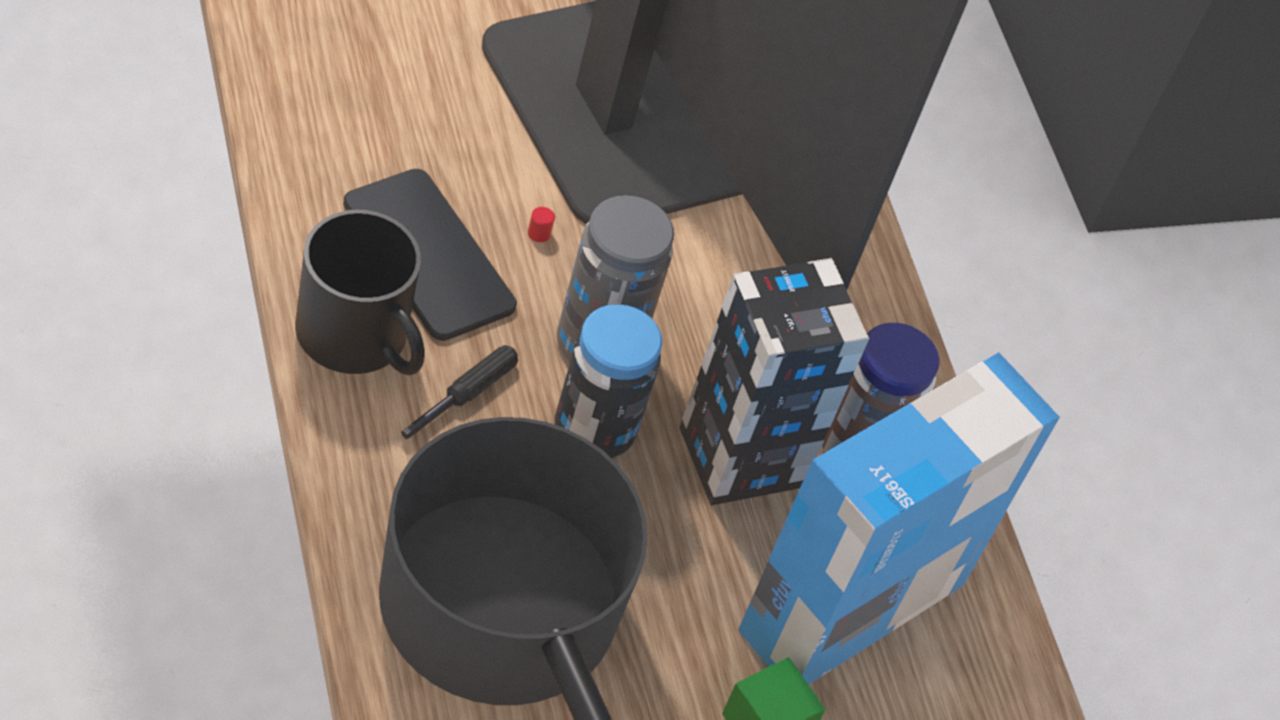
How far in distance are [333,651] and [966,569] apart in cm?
44.6

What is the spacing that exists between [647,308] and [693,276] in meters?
0.14

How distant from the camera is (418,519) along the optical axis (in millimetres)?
1658

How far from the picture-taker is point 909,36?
1503 millimetres

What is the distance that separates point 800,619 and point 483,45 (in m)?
0.59

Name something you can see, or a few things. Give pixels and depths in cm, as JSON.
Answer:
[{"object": "phone", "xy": [447, 252], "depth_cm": 179.7}, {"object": "box", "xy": [771, 380], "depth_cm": 159.8}]

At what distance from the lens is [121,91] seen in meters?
2.98

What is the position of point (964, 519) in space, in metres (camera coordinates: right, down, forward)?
(0.214, 0.105, 1.584)

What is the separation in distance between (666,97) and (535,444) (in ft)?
1.35

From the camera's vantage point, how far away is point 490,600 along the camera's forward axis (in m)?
1.63

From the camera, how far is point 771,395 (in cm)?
161.5

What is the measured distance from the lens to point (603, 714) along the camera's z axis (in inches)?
58.31

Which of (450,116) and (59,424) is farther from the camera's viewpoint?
(59,424)

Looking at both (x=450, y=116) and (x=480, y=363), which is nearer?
(x=480, y=363)

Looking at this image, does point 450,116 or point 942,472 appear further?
point 450,116

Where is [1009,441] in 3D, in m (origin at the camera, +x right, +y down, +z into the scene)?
(0.235, 0.052, 1.527)

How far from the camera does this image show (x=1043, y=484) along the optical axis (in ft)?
9.47

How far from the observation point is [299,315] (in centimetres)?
171.5
